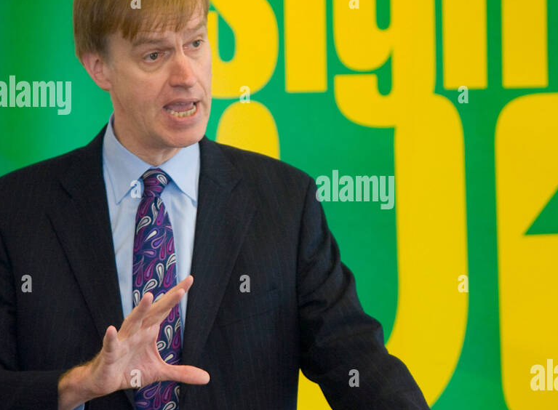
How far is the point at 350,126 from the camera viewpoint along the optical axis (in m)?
3.44

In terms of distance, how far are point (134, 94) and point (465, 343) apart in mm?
1679

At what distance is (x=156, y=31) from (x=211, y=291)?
0.64 m

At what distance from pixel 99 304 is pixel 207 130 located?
55.3 inches

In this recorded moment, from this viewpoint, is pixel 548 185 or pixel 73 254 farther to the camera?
pixel 548 185

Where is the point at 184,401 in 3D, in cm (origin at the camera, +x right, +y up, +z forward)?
(-21, -44, 211)

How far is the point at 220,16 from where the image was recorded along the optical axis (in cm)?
346

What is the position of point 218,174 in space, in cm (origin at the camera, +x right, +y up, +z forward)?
(-15, 8, 236)

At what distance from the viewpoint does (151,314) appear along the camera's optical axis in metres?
1.77

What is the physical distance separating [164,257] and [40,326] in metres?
0.32

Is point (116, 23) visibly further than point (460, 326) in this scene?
No

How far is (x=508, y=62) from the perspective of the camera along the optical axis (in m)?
3.44

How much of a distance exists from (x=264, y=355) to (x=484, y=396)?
1428 mm

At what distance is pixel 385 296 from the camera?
3419mm

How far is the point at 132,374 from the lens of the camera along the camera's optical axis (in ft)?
5.96

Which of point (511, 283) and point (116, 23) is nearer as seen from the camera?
point (116, 23)

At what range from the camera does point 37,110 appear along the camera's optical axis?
3.46 m

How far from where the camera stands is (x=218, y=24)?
3.46 metres

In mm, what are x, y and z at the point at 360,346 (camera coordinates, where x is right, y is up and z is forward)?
(190, -330, 2179)

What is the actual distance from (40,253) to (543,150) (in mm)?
1959

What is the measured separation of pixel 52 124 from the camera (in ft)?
11.3
